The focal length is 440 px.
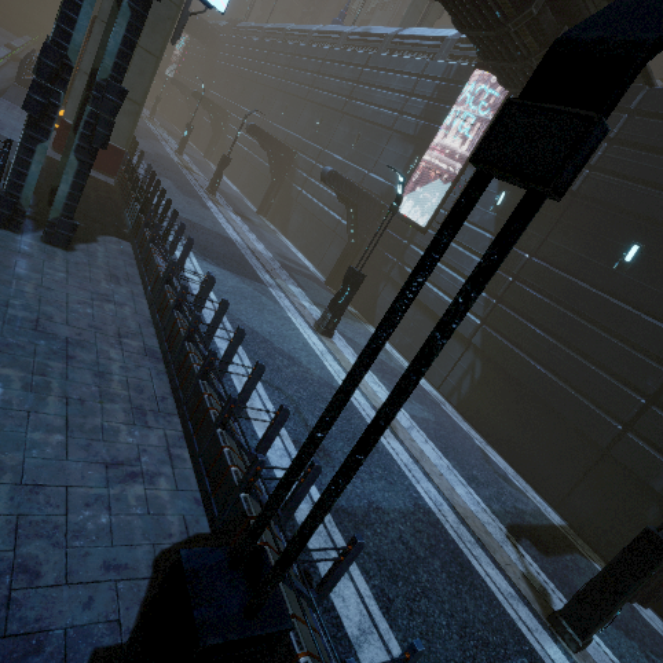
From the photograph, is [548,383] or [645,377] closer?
[645,377]

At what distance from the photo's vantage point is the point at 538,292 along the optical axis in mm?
14598

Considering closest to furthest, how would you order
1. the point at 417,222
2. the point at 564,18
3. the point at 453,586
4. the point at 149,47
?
the point at 453,586 → the point at 564,18 → the point at 149,47 → the point at 417,222

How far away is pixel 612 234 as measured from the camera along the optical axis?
13.2 metres

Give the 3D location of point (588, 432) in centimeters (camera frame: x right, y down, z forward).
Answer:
(737, 291, 1184)

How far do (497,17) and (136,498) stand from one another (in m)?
14.3

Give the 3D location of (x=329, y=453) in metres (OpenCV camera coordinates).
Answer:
(-0.01, 2.43, 8.58)

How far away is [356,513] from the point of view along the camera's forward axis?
727cm

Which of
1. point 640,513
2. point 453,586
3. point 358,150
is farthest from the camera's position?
point 358,150

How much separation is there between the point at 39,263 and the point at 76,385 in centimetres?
407

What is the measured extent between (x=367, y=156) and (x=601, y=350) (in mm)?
17348

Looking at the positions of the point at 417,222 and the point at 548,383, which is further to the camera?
the point at 417,222

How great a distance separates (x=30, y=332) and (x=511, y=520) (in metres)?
10.5

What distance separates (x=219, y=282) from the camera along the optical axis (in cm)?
1439

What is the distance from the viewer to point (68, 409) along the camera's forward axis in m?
6.20

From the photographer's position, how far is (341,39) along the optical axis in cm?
3201

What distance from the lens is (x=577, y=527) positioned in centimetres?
1149

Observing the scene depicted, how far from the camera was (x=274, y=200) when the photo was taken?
32356mm

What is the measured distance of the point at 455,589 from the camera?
6.76 metres

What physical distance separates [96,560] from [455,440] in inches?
414

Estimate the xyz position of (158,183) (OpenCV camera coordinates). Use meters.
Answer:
(-6.08, -5.20, 16.83)

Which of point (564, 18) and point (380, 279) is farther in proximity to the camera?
point (380, 279)

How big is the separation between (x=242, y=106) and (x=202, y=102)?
11.7 ft
